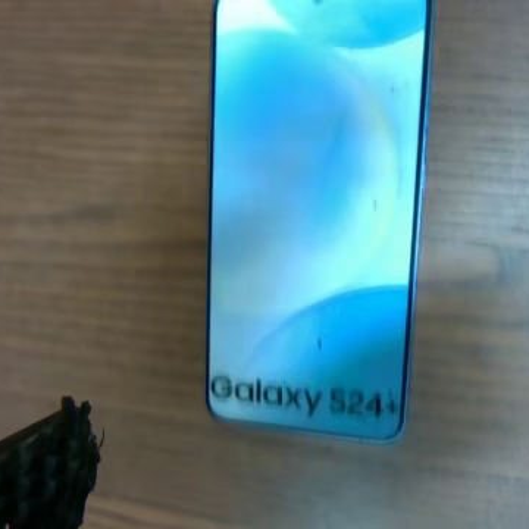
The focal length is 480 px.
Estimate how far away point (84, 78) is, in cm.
18.8
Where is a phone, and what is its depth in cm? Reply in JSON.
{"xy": [321, 60], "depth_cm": 16.2}
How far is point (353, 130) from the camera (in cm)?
16.3
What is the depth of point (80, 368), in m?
0.20
